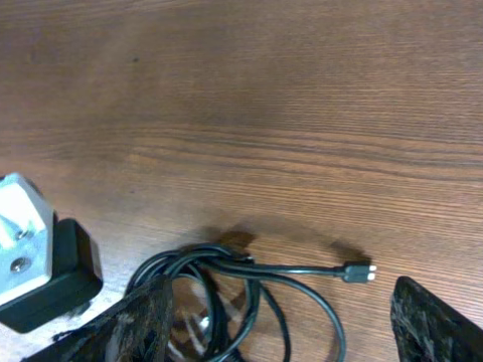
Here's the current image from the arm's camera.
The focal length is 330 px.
Operator: Sideways distance, fingertips to the plug located at 359,270, in m? Digits only. Positive means right.
Robot: 0.056
Operator: How much reach is still needed along the approach axis to get level with the plug located at 359,270, in m? Digits only.
Robot: 0.119
